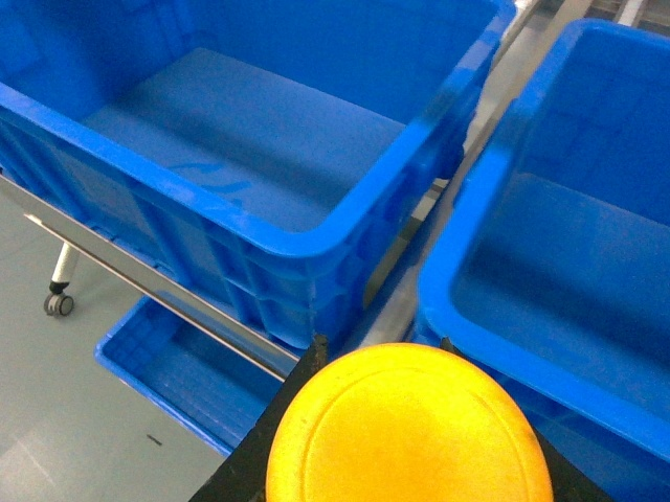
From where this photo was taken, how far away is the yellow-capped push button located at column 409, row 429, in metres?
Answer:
0.066 m
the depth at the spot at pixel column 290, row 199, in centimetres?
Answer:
43.7 cm
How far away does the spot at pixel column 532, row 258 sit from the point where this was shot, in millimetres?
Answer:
405 mm
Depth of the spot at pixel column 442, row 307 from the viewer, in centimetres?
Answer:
19.5 cm
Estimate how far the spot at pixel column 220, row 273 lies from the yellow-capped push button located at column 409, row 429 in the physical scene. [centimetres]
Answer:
23.7 cm
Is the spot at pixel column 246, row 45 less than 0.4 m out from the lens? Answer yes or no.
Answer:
no
